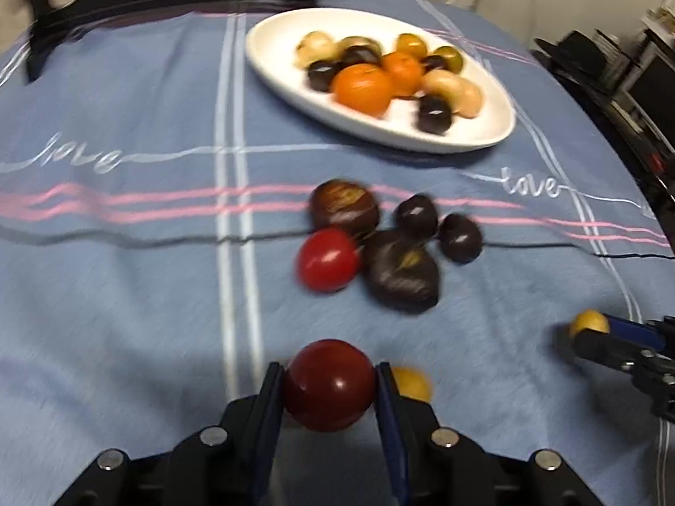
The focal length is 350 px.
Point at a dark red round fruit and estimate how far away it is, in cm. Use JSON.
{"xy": [328, 385], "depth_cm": 10.6}
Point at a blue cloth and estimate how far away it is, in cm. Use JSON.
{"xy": [72, 292], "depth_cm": 15.0}
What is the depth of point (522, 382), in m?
0.18
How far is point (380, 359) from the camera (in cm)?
17.3
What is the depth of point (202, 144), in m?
0.21
